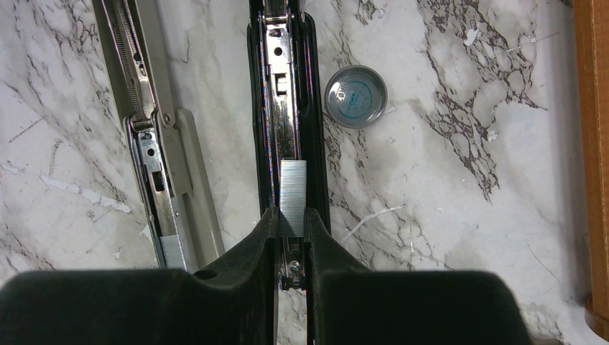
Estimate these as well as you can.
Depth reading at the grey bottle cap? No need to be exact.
It's 6 inches away.
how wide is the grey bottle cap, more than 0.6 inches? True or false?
true
